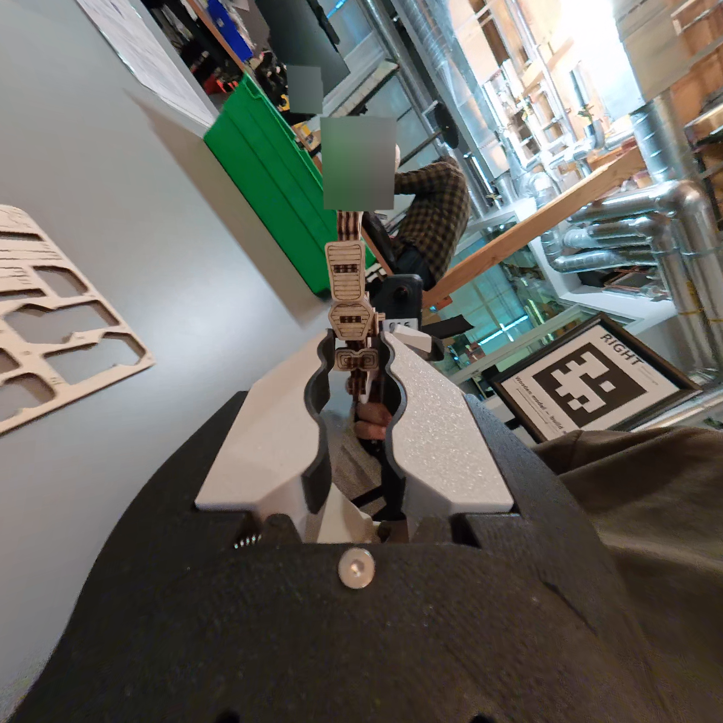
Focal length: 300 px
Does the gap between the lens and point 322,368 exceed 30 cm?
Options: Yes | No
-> No
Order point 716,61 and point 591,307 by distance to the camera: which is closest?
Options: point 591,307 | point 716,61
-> point 716,61
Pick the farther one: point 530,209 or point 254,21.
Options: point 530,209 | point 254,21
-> point 530,209
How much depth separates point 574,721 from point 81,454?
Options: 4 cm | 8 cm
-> 8 cm
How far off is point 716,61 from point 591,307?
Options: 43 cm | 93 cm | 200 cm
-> 200 cm
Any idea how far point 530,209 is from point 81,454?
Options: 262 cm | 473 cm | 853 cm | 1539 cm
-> 473 cm
